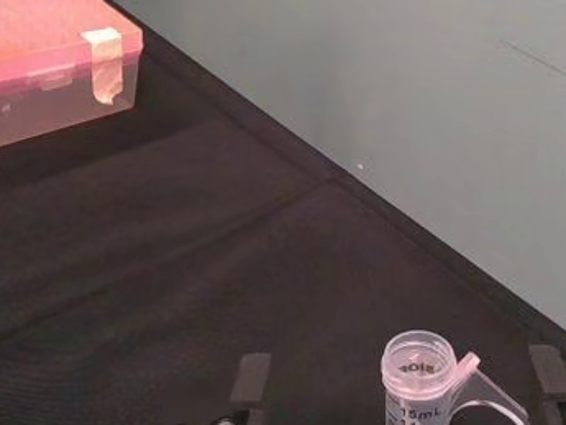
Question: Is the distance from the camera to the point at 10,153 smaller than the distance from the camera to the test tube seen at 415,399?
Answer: no

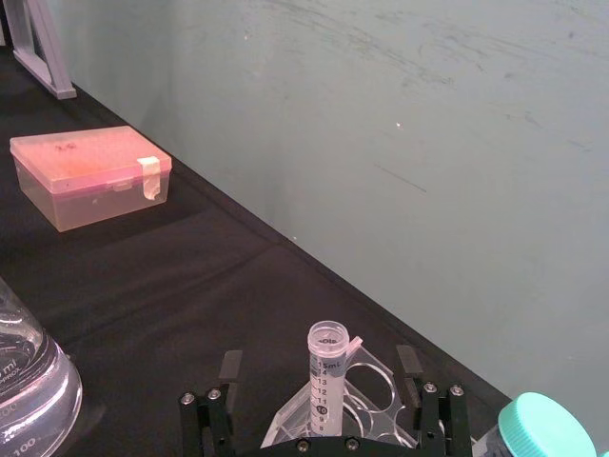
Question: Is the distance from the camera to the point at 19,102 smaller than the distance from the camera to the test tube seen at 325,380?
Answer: no

